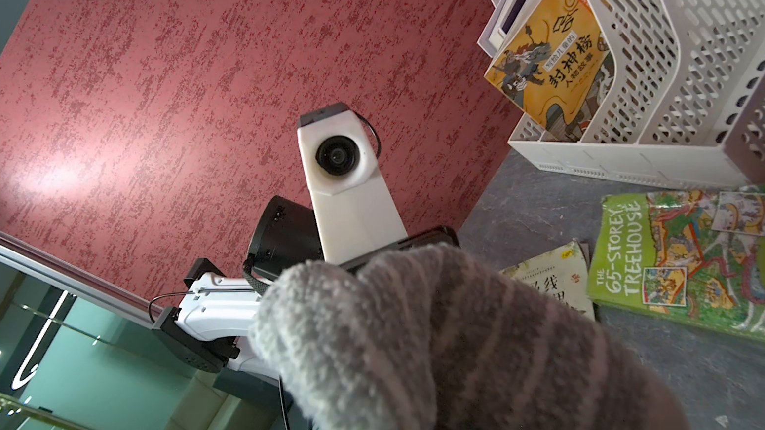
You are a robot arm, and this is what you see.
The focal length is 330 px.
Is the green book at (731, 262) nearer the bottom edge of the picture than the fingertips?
no
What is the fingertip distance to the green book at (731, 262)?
approx 0.393 m
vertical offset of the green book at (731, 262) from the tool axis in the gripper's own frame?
0.111 m down
